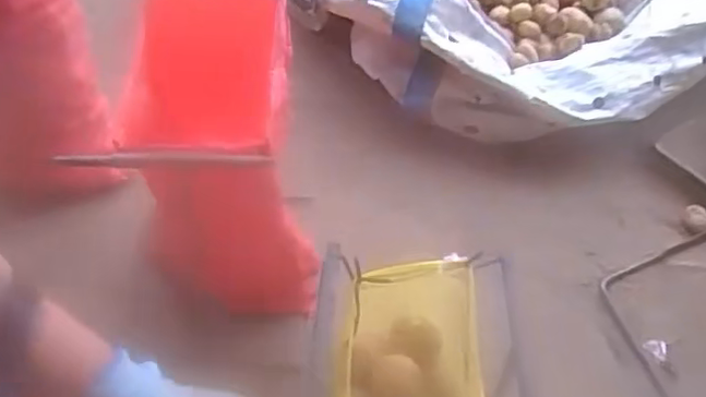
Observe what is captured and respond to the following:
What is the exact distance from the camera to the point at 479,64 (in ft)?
5.00

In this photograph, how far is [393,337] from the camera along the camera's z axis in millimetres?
766

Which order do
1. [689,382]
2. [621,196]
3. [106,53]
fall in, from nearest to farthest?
1. [689,382]
2. [621,196]
3. [106,53]

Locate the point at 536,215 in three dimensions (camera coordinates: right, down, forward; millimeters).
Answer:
(398, 33, 1505)

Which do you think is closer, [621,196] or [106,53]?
[621,196]

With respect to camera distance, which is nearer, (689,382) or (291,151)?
(689,382)

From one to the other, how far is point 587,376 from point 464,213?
1.352 feet

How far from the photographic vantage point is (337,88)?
1.60m

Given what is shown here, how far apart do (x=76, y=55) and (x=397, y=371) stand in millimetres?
853

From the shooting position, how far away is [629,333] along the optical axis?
1.41 metres

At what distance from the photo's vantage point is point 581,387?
143.3cm

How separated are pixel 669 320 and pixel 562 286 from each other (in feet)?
0.66

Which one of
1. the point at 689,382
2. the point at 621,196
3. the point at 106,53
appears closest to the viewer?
the point at 689,382

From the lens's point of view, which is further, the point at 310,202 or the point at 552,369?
the point at 310,202

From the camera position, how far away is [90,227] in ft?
4.64

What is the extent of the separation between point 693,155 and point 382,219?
27.23 inches

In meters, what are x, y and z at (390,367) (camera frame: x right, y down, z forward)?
(0.040, 0.193, 0.781)

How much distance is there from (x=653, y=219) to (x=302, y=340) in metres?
0.79

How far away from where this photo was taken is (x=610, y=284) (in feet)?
4.73

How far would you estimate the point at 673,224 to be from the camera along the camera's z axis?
148.5 cm

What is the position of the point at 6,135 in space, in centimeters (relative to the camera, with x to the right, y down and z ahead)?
(-71.2, -12.7, 125.6)

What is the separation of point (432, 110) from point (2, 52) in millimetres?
946

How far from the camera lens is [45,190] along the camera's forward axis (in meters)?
1.35
